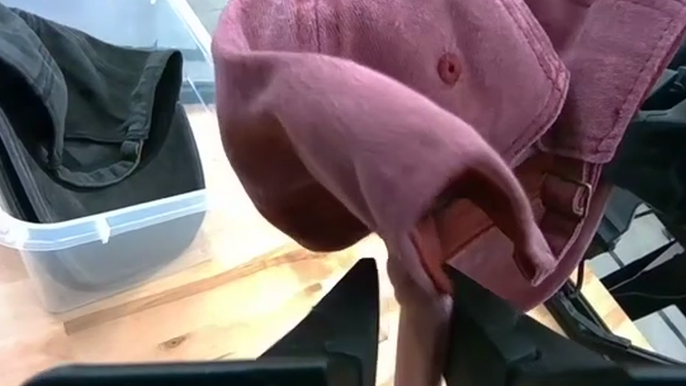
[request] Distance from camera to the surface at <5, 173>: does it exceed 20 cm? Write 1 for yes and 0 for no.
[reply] 1
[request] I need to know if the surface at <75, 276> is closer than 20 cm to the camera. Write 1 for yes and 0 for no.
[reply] 0
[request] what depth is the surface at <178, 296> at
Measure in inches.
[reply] approx. 14.9 in
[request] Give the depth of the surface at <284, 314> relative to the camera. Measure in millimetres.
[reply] approx. 412 mm
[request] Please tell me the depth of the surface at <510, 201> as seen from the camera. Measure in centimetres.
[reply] approx. 8.5 cm
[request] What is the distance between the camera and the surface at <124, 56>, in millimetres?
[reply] approx. 403 mm
